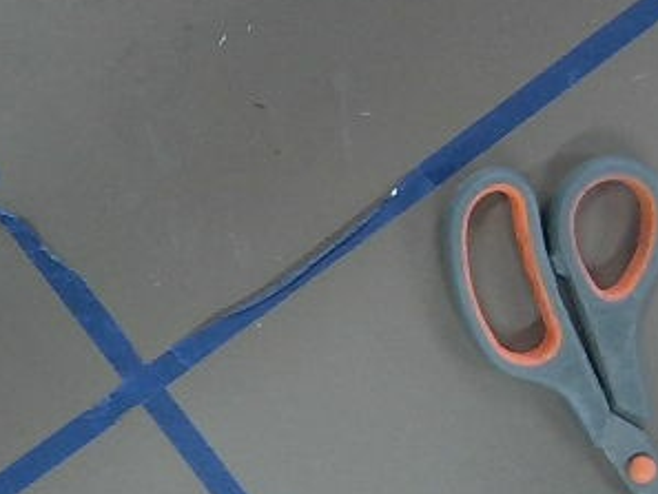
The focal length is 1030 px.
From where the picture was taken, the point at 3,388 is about 33.8 cm away.
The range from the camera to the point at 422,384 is 36.1 cm.
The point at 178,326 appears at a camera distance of 34.5 cm.
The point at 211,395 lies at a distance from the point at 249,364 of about 1.7 cm.
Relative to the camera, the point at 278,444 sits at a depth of 35.5 cm.
